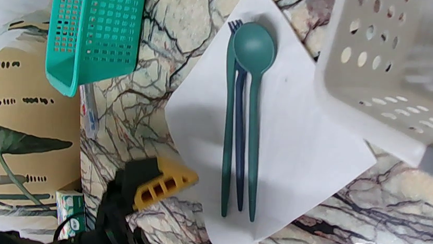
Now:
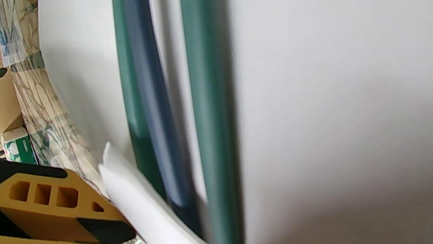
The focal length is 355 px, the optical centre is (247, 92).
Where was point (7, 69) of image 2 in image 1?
[73, 143]
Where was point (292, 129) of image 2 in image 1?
[273, 132]
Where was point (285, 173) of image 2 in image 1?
[271, 144]
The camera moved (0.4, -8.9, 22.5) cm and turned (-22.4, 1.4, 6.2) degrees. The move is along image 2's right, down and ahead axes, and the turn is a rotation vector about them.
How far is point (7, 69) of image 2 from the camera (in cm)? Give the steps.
In image 1: (73, 143)
Lens distortion: too large to triangulate
Depth by eye ≈ 54.2 cm
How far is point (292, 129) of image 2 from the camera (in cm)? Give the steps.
In image 1: (273, 132)
Lens distortion: small
With the camera's turn undone = (273, 132) rotated by (22.4, -1.4, -6.2) degrees = (261, -12)
Parallax in y = -12 − 129 = -141 px
Pixels from centre = -12 − 92 = -104 px
Depth = (focal length × move down − pixels from centre × move ahead) / parallax = (355 × (-8.9) − (-104) × 22.5) / (-141) = (-3159.5 − (-2340)) / (-141) = -819.5 / (-141) = 5.8 cm
